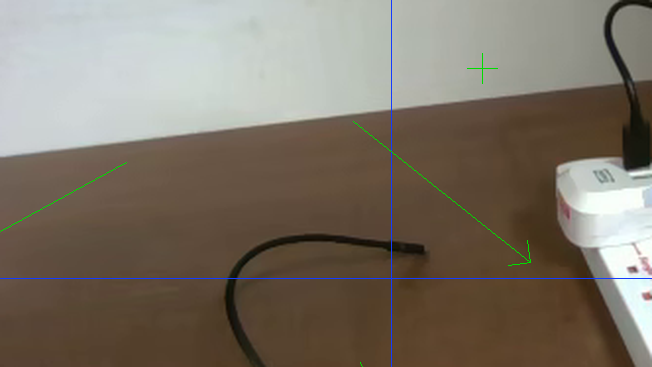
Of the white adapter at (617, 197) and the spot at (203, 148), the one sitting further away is the spot at (203, 148).
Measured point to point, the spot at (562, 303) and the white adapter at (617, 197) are 7cm apart.
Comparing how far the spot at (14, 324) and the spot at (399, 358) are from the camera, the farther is the spot at (14, 324).
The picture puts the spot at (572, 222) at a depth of 35cm.
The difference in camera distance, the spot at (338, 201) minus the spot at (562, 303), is 14cm.
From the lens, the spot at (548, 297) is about 36cm away.
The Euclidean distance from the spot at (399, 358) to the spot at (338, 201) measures 18cm.
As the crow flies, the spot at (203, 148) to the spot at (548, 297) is 37cm.
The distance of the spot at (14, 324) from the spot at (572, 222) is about 35cm.
